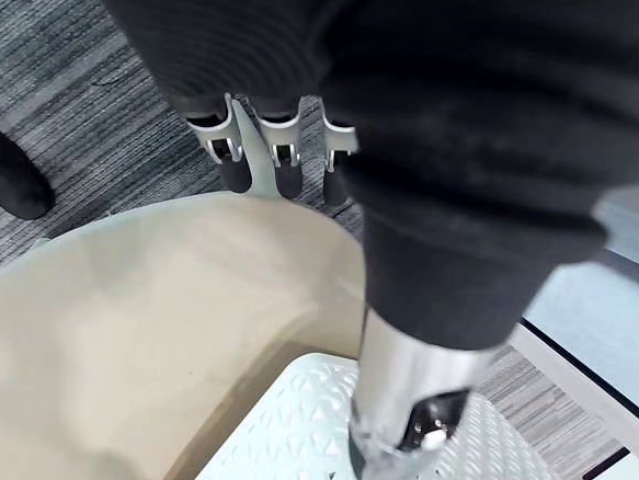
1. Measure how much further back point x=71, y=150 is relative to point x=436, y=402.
Approximately 0.416m.
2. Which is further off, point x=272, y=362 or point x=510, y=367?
Point x=510, y=367 is the more distant one.
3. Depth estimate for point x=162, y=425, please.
0.201m.
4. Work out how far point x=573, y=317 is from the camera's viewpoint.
0.364m, roughly.
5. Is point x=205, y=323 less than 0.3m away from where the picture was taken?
Yes
